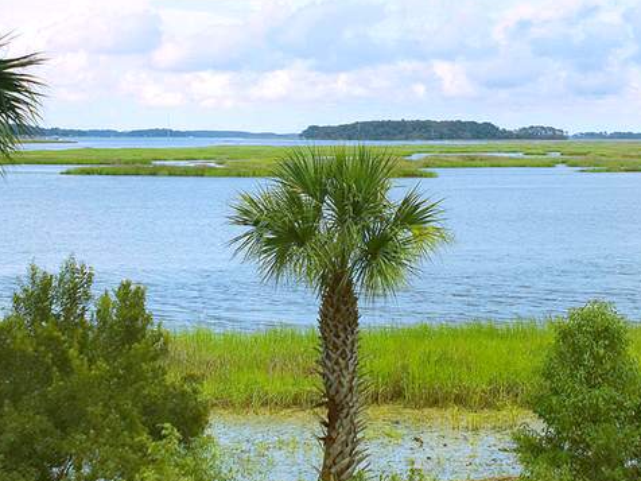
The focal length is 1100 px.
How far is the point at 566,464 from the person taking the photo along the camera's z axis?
1091cm

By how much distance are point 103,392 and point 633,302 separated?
1118 inches

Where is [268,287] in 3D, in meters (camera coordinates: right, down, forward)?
(-1.95, 1.79, 42.10)

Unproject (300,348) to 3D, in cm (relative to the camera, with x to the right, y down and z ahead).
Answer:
(-43, 247, 2538)

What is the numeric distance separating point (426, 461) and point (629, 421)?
247 inches

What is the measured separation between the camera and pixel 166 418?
12.8m

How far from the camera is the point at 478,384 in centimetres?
2174

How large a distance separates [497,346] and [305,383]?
4.67 meters

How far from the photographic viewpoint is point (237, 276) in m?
45.4

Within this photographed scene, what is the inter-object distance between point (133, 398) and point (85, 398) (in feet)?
2.00

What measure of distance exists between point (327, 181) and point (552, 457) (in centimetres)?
421

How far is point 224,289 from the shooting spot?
41472mm

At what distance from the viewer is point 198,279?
44389 millimetres

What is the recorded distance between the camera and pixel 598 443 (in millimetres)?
10779

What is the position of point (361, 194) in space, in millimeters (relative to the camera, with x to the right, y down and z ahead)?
(490, -539, 12967)

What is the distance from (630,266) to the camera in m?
48.9

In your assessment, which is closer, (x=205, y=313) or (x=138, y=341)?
(x=138, y=341)

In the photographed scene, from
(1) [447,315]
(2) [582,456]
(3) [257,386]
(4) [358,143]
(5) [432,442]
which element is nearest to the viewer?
(2) [582,456]

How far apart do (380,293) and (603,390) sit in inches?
152

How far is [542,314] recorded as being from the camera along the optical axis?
3421cm

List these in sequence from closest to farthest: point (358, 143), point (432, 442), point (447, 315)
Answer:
point (358, 143) < point (432, 442) < point (447, 315)

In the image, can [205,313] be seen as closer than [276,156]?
No

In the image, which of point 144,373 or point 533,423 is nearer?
point 144,373
